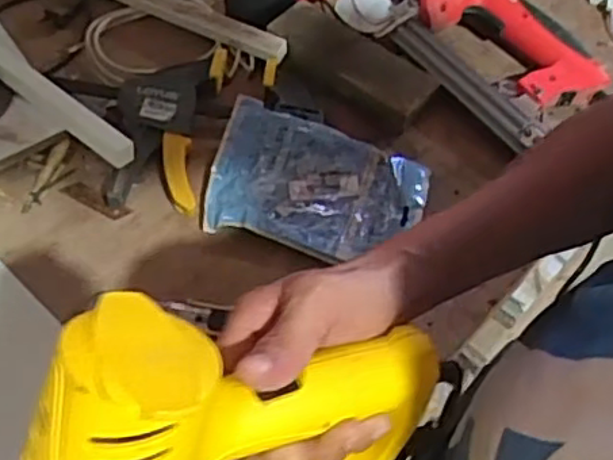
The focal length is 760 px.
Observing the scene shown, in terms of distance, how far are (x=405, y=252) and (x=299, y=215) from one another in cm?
23.8

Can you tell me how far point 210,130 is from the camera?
716 millimetres

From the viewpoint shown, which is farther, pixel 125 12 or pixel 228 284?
pixel 125 12

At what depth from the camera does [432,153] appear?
2.357 feet

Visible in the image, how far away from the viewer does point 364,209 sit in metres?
0.67

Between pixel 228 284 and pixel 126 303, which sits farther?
pixel 228 284

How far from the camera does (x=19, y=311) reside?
1.983 ft

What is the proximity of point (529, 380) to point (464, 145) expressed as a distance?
0.34 meters

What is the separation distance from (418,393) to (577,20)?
0.57 meters

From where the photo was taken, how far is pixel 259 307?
396mm

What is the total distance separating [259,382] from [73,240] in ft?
1.14

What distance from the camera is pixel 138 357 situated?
1.050ft

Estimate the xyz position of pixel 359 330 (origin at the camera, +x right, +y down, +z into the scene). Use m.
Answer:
(0.028, 0.052, 0.400)

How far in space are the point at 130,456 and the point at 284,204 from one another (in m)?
0.38

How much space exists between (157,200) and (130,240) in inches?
1.82

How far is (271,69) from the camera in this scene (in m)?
0.74

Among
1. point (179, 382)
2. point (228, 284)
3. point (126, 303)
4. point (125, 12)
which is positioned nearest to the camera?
point (179, 382)

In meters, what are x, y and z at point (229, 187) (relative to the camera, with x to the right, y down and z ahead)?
(-0.069, -0.038, 0.678)

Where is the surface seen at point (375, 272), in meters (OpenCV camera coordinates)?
(0.037, 0.023, 0.408)

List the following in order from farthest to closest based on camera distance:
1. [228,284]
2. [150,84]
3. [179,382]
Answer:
[150,84], [228,284], [179,382]

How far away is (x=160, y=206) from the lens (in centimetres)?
67.7

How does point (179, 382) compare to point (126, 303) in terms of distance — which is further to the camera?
point (126, 303)

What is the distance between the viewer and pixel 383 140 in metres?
0.72
